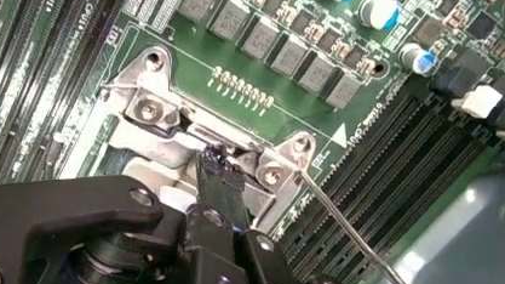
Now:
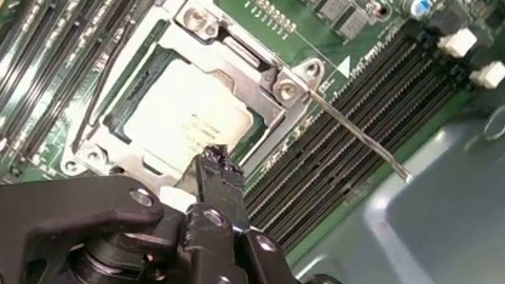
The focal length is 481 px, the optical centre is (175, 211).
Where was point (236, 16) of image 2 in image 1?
[199, 98]
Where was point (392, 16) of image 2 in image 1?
[391, 72]
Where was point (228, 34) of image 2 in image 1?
[191, 122]
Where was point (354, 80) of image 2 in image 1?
[353, 149]
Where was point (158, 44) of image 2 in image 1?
[109, 144]
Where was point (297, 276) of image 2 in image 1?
out of view
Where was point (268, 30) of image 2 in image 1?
[240, 109]
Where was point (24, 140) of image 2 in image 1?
out of view
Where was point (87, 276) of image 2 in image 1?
on the gripper
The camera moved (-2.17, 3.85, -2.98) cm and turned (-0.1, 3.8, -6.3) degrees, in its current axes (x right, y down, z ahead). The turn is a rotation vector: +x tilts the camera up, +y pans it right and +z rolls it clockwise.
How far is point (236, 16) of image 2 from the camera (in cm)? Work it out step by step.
Match in image 1: (199, 98)
Lens distortion: small
Corrected for the turn = (199, 98) rotated by (0.1, -3.8, 6.3) degrees = (179, 99)
Parallax in y = 99 - 16 = 83 px
Pixels from centre = 99 - 211 = -112 px
Depth = (focal length * move down - pixels from centre * move ahead) / parallax = (481 * 3.85 - (-112) * (-2.98)) / 83 = (1851.85 - 333.76) / 83 = 1518.09 / 83 = 18.3 cm
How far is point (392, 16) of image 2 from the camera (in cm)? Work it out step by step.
Match in image 1: (391, 72)
Lens distortion: small
Corrected for the turn = (391, 72) rotated by (0.1, -3.8, 6.3) degrees = (367, 97)
Parallax in y = 97 - 16 = 81 px
Pixels from centre = 97 - 211 = -114 px
Depth = (focal length * move down - pixels from centre * move ahead) / parallax = (481 * 3.85 - (-114) * (-2.98)) / 81 = (1851.85 - 339.72) / 81 = 1512.13 / 81 = 18.7 cm
